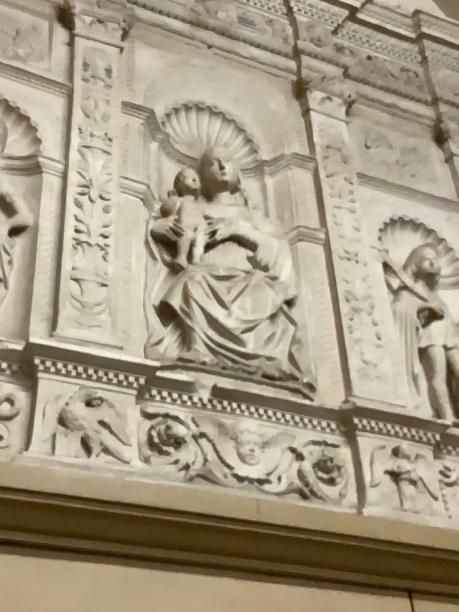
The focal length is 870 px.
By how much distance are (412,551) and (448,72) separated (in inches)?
81.2

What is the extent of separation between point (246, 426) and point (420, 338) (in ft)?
2.42

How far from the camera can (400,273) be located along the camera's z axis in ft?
8.59

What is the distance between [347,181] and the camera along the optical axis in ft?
9.01

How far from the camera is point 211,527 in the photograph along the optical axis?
1692mm

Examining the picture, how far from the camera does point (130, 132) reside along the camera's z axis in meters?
2.45

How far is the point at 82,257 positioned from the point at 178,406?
45cm

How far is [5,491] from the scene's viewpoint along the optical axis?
1.54m

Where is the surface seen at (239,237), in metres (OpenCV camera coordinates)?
(0.03, -0.19, 2.39)

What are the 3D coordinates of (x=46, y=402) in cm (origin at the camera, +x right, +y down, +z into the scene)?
(-38, 20, 179)

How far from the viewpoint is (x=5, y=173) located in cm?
218

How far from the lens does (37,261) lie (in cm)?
208

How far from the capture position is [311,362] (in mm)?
2235

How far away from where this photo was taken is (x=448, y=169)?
3034 millimetres

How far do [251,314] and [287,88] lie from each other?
40.2 inches

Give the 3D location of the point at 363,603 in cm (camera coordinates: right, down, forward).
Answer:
(28, 62, 183)
